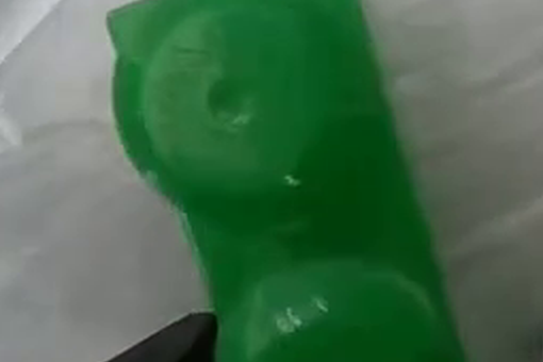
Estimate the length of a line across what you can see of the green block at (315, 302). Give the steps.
True size: about 3.3 cm
Edges: (220, 331), (438, 265)
Apparent size = sqrt((438 - 220)^2 + (331 - 265)^2) = 228 px
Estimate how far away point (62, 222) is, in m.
0.113
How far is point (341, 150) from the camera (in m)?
0.085
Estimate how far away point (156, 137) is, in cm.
8.2
